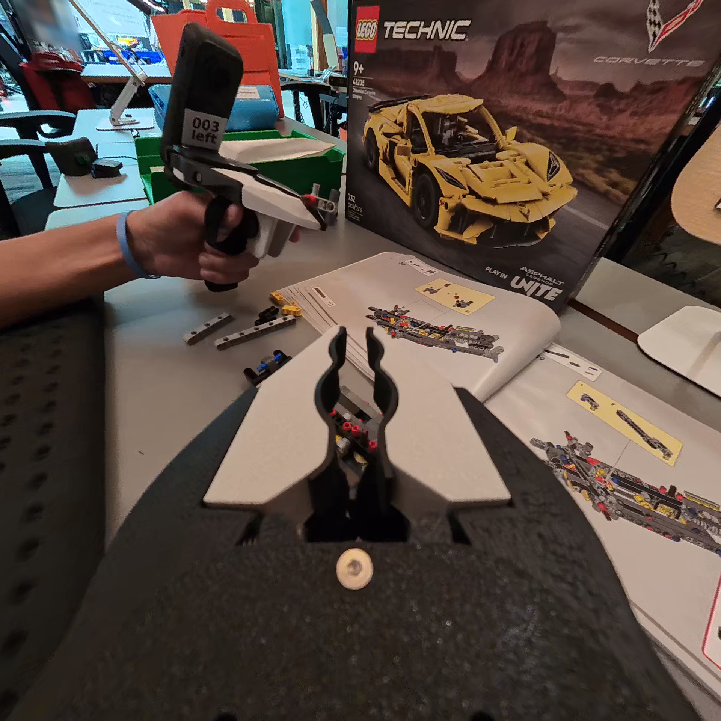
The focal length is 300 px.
**When you look at this picture and think about how far things are from the camera, which would you say is nearer, the spot at pixel <142, 321> or the spot at pixel <371, 340>?**
the spot at pixel <371, 340>

**When you look at this picture and think about how far things are from the camera, which would you say is nearer, the spot at pixel <714, 402> or the spot at pixel <180, 427>?**
the spot at pixel <180, 427>

**When you look at this picture and think about how far things are from the camera, which would you say is nearer, the spot at pixel <262, 316> or the spot at pixel <277, 436>?**
the spot at pixel <277, 436>

